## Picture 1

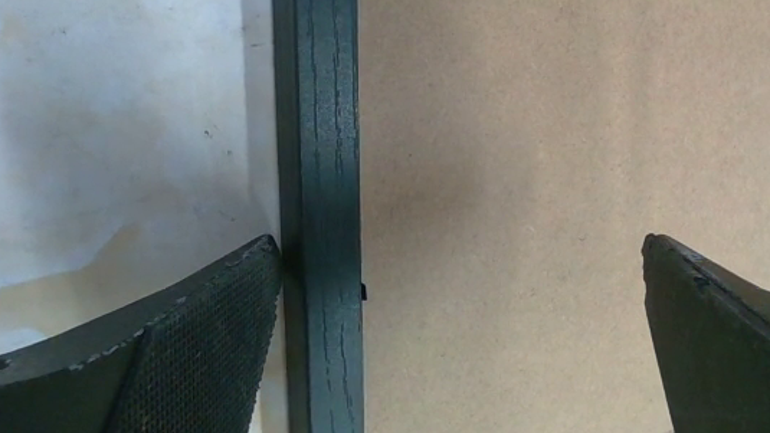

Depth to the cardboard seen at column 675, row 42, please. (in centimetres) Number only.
22.3
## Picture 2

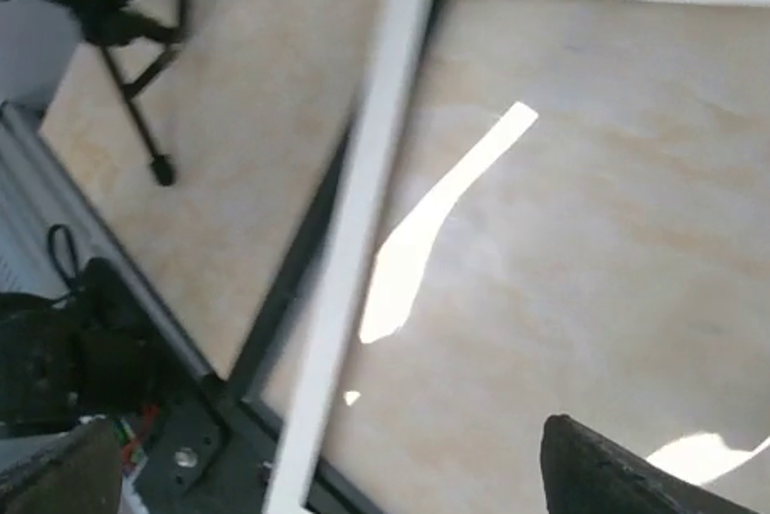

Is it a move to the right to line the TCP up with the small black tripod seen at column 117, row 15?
No.
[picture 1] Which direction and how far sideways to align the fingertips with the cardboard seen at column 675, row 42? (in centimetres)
right by 7.7
